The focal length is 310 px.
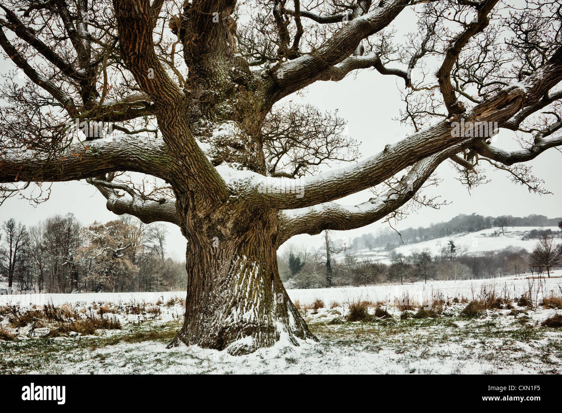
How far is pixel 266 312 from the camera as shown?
214 inches

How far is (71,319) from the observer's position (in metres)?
8.47

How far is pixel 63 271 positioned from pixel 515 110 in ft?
138

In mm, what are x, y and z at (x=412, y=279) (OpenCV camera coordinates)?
(15089, 8377, 35312)

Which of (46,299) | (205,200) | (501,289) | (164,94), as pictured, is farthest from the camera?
(46,299)

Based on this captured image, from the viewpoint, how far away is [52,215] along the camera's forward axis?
38.3 metres

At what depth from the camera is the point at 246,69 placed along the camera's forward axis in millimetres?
6812

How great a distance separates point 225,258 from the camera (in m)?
5.54

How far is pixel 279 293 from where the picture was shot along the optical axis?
5992 mm

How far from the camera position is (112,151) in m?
5.03

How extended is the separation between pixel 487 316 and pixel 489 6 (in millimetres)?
7094

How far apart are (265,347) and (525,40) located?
865cm

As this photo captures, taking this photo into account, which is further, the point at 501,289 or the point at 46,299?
the point at 46,299

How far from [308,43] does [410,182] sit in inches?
155

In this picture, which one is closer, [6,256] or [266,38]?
[266,38]

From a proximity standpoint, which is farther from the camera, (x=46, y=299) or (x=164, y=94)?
(x=46, y=299)

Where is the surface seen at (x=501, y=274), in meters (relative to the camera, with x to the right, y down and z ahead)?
(31.29, 9.65, 43.53)

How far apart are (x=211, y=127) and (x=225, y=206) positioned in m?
1.97

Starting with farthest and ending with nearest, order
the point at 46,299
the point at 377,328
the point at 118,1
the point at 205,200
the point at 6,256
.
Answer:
the point at 6,256 → the point at 46,299 → the point at 377,328 → the point at 205,200 → the point at 118,1

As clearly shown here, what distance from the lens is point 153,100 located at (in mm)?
4395

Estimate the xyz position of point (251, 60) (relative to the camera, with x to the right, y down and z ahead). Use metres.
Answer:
(-0.75, -3.73, 7.86)
